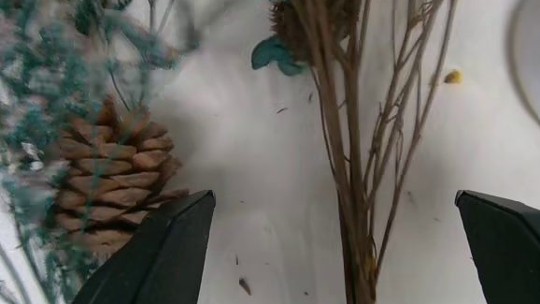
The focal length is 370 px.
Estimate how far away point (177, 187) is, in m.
0.13
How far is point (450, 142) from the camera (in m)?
0.15
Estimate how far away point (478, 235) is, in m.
0.09
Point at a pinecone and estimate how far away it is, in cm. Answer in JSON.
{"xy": [123, 165], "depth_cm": 10.4}
